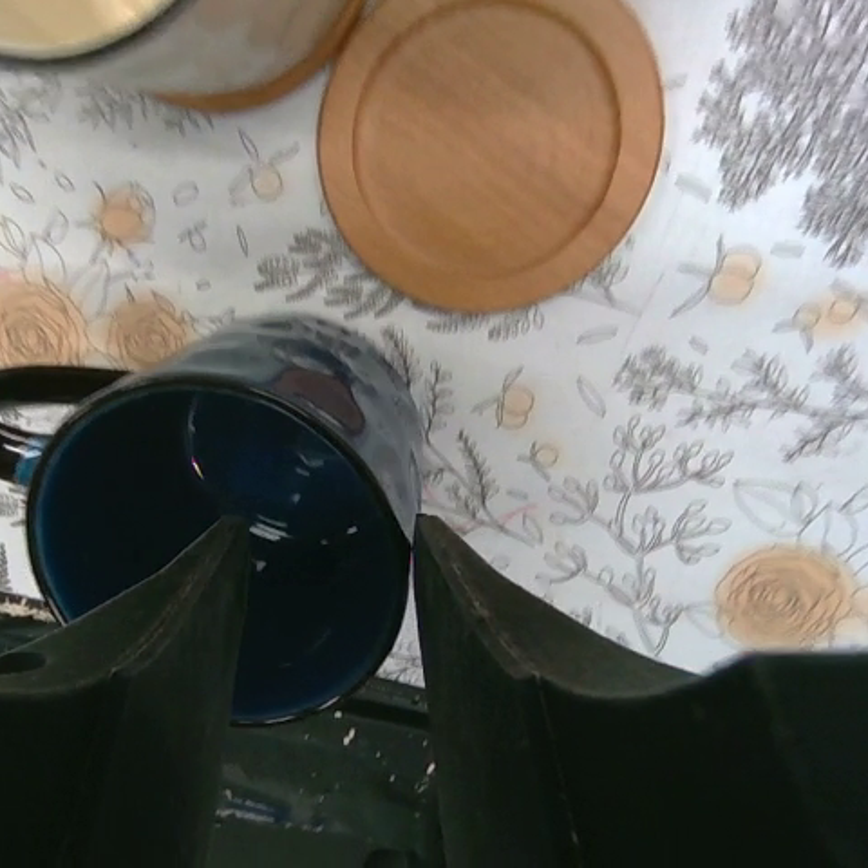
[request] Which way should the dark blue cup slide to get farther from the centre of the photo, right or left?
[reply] Left
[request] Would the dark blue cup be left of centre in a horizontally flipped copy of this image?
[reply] No
